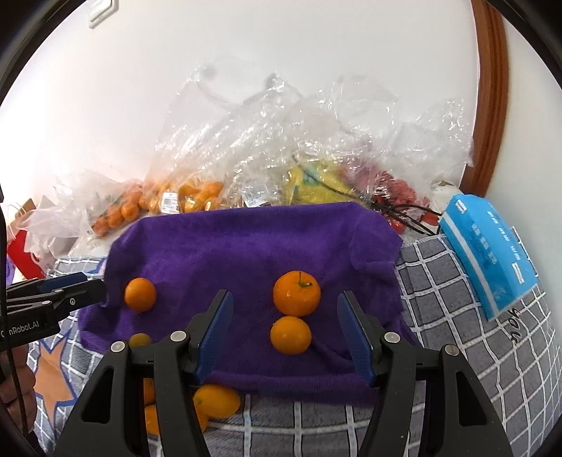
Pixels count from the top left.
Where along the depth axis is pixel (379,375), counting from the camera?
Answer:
Estimated at 6.0 cm.
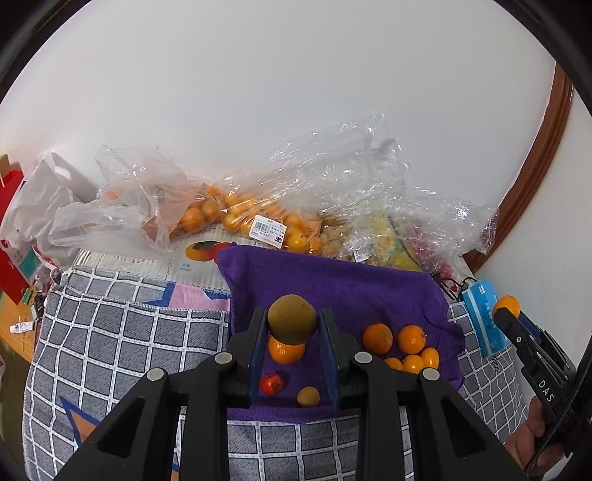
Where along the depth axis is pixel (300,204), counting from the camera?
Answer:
Estimated at 35.6 cm.
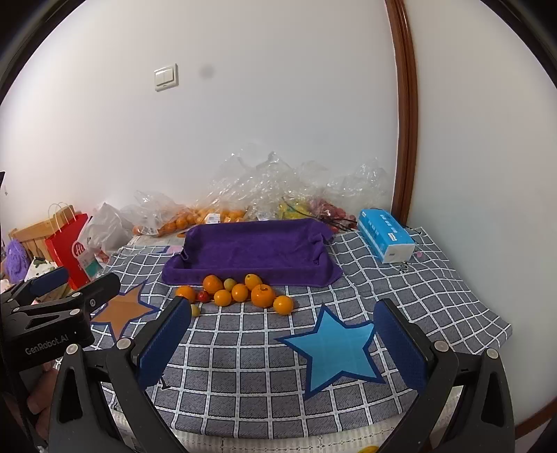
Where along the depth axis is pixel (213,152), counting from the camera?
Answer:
Estimated at 63.1 cm.
